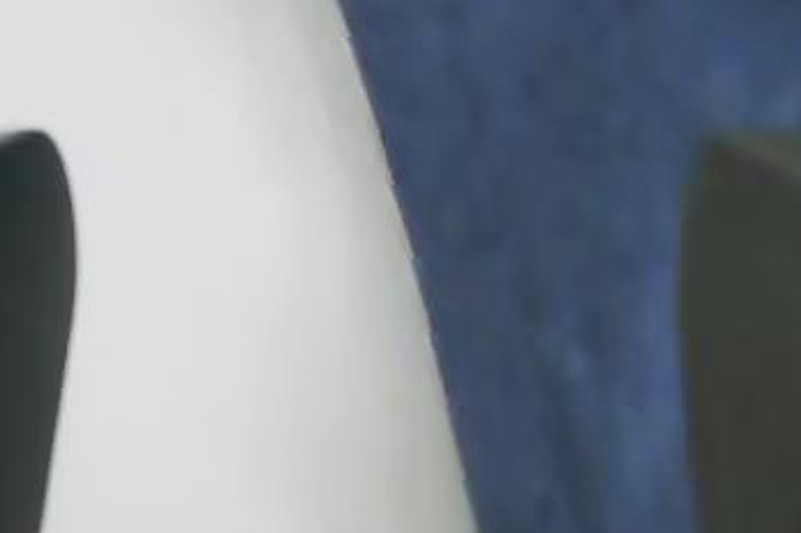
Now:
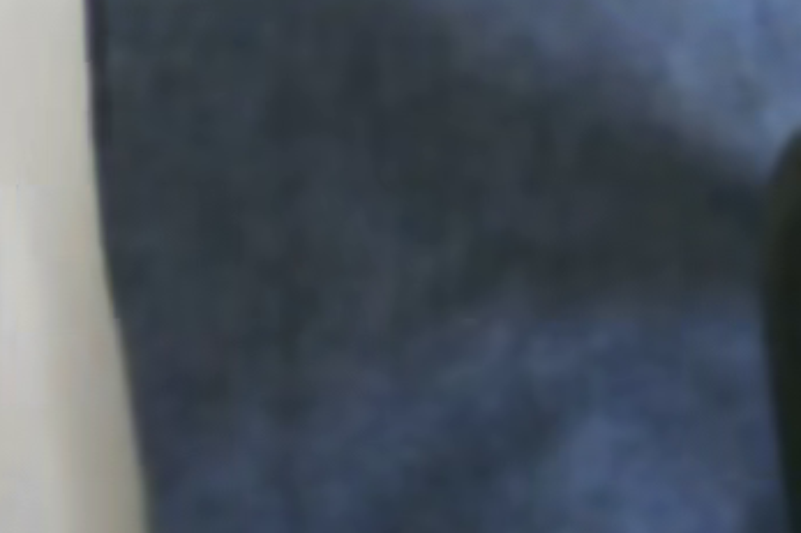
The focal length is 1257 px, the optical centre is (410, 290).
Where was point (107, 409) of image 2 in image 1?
[358, 40]
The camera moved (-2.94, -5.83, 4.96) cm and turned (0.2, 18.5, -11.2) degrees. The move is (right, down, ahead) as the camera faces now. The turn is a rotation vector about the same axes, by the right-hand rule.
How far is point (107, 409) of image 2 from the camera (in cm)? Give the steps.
Match in image 1: (358, 40)
Lens distortion: small
Without the rotation = (358, 40) rotated by (-0.2, -18.5, 11.2) degrees = (-12, -18)
Disparity in y = -18 - 409 = -427 px
Pixels from centre = -18 - 290 = -308 px
Depth = (focal length × move down - pixels from centre × move ahead) / disparity = (1257 × (-5.83) - (-308) × 4.96) / (-427) = (-7328.31 - (-1527.68)) / (-427) = -5800.63 / (-427) = 13.6 cm
